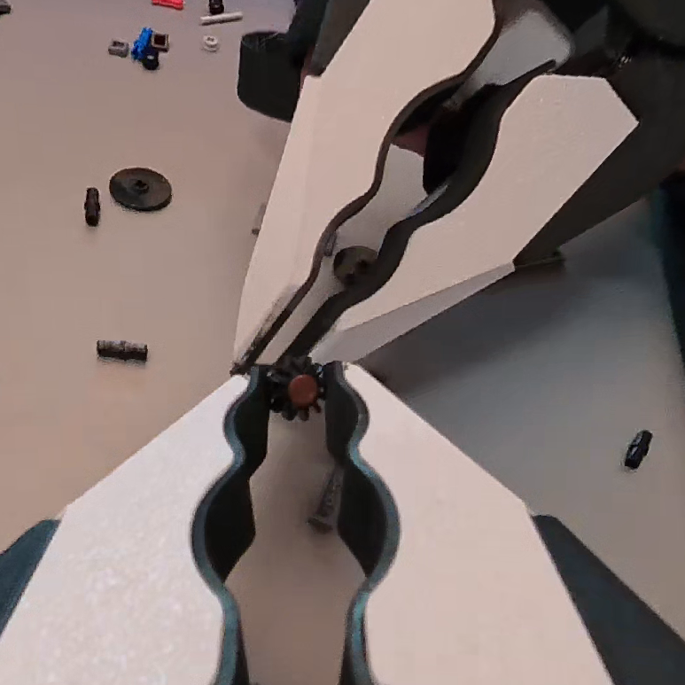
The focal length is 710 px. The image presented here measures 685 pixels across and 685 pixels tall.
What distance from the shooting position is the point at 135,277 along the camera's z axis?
0.847 feet

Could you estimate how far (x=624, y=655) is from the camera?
7.3cm

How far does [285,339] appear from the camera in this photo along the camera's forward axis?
9.66 inches

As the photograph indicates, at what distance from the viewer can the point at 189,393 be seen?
23.0cm

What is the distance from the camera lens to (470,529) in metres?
0.09

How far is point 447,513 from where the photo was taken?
93 mm
